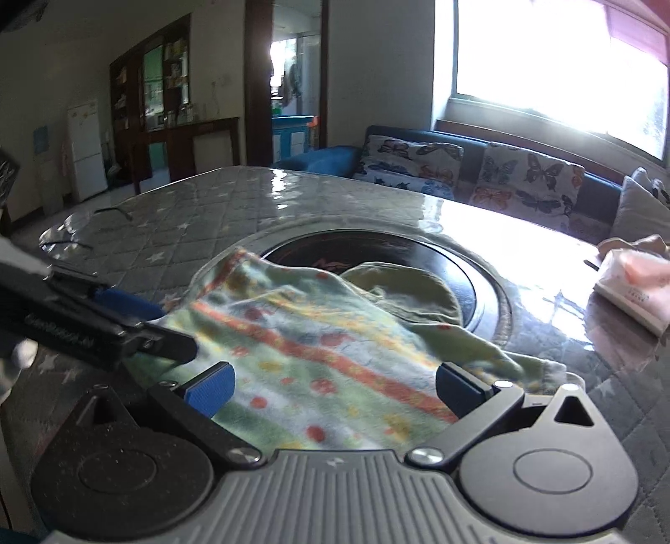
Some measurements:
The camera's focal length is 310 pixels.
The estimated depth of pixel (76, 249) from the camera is 363 mm.
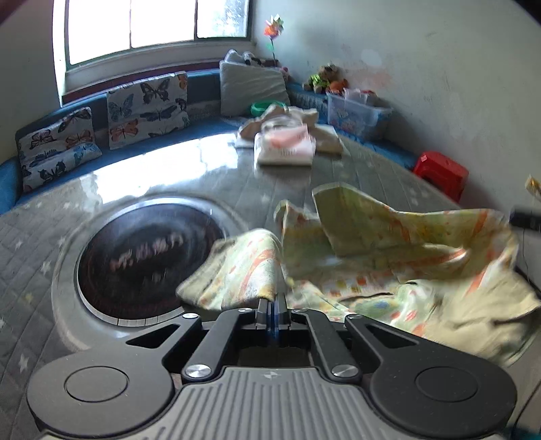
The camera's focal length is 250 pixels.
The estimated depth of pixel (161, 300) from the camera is 270 mm.
